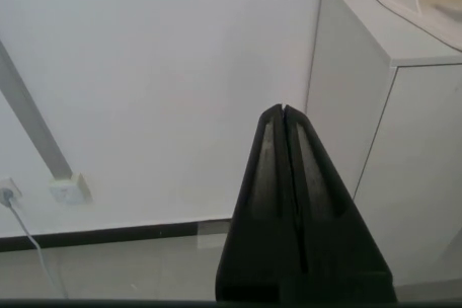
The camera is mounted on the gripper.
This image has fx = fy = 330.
Before the grasp: does the plugged wall socket near 69,190 fit within a 4.1 cm grip aperture?

no

Depth estimate for the plugged wall socket near 69,190, please. (Unit: centimetres)

It's 81.0 cm away.

